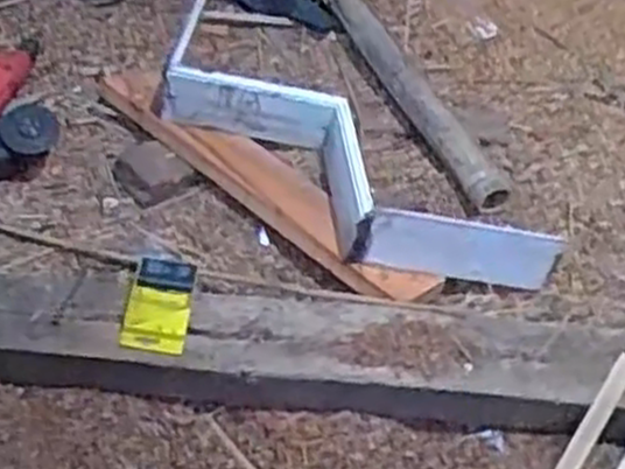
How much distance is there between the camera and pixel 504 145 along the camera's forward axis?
144.1cm

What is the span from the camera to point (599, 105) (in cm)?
148.0

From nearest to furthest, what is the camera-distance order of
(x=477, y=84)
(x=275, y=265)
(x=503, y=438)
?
1. (x=503, y=438)
2. (x=275, y=265)
3. (x=477, y=84)

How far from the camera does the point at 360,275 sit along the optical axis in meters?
1.19

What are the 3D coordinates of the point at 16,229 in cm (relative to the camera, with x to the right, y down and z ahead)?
(-40.4, -0.7, 125.8)

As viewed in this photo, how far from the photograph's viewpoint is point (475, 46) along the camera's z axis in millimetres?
1601

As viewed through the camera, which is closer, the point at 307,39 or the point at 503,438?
the point at 503,438

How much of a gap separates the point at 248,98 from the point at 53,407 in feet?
1.72

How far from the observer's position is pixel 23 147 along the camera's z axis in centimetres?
126.4

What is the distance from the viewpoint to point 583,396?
110.2 cm

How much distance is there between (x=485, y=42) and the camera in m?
1.60

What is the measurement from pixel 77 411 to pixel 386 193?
545 mm

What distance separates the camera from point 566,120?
1.48 m

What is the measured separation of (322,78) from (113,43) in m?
0.35

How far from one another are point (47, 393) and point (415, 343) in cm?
43.3

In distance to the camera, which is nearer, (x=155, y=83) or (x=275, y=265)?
(x=275, y=265)

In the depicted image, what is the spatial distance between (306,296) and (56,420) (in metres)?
0.33

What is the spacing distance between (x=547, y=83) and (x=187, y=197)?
2.066 feet

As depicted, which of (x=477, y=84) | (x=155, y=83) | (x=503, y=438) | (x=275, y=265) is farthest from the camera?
(x=477, y=84)

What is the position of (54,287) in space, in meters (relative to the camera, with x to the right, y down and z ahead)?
(-0.306, 0.063, 1.097)

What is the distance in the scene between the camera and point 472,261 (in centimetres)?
120.2

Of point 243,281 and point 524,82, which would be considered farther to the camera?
point 524,82

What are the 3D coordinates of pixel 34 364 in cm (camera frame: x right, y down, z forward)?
(-31.8, 14.9, 106.0)
